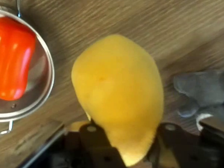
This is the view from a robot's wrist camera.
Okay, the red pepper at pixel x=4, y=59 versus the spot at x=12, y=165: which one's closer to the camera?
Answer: The spot at x=12, y=165
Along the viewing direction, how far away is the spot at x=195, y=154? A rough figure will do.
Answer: About 0.11 m
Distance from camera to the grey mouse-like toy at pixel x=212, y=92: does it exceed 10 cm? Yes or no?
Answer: Yes
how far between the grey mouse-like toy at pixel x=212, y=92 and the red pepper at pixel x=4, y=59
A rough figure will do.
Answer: About 0.16 m
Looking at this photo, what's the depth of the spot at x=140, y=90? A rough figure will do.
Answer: About 0.14 m
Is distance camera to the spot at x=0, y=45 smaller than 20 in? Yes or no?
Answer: Yes
